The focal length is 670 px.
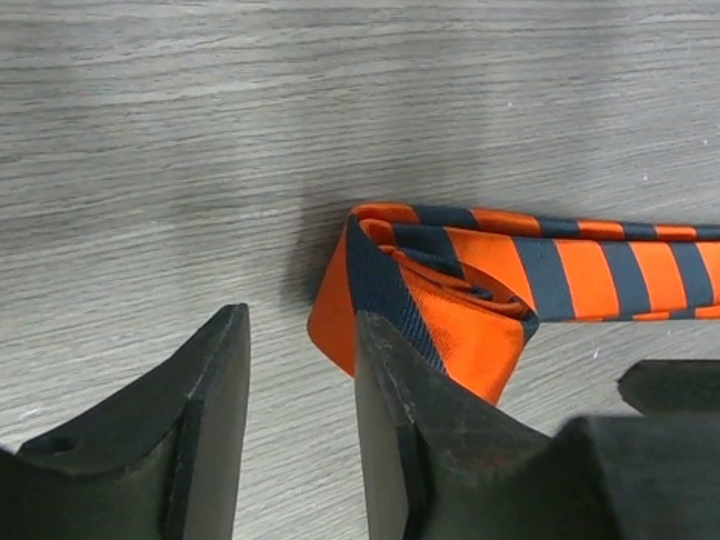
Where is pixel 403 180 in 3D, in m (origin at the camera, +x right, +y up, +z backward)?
(0.014, 0.030, -0.223)

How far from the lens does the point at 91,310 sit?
175 millimetres

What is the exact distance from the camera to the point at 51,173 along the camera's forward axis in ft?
0.514

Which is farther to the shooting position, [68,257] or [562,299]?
[562,299]

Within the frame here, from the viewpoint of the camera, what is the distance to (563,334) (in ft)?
1.014

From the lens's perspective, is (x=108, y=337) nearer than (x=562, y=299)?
Yes

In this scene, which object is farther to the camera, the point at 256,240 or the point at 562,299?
the point at 562,299

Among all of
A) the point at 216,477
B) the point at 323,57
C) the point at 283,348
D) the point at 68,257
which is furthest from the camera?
the point at 283,348

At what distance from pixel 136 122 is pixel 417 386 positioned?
0.109 meters

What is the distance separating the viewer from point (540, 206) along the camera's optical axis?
26.9 cm

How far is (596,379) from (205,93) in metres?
0.249

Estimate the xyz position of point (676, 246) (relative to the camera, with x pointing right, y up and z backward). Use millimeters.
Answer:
(146, 11, -320)

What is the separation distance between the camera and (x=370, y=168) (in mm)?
213

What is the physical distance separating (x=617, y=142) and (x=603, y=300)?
0.221 ft

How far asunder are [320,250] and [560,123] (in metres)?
0.113

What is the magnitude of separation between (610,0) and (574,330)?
0.142 meters

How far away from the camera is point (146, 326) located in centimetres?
18.6

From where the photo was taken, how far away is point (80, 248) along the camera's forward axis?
167 mm

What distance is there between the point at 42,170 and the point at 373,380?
0.104m

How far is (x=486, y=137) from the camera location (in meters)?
0.239

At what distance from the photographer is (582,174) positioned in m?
0.278

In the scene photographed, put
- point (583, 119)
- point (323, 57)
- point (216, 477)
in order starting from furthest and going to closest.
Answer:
point (583, 119) > point (323, 57) > point (216, 477)

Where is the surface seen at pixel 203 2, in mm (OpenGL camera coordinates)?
(-40, 69, -164)
